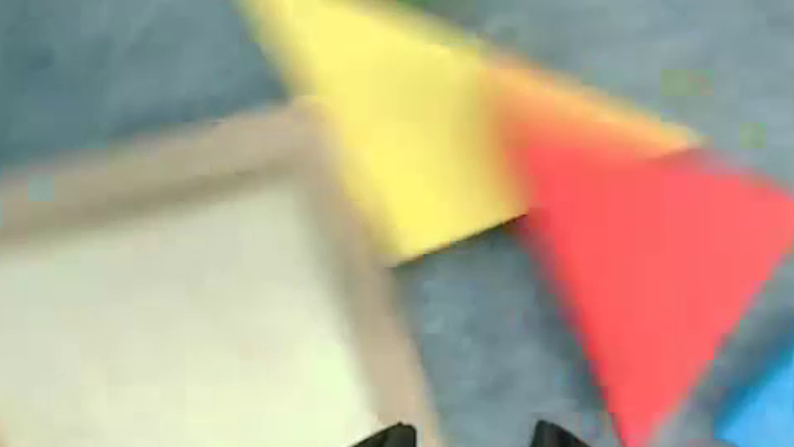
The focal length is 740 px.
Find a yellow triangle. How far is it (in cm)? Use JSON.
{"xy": [401, 83], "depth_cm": 14.8}
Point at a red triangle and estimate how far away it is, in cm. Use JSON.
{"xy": [659, 248], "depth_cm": 15.1}
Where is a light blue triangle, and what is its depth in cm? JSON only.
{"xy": [773, 421], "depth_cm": 16.2}
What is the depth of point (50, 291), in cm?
17.2
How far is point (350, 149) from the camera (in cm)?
15.3
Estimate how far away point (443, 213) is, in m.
0.156
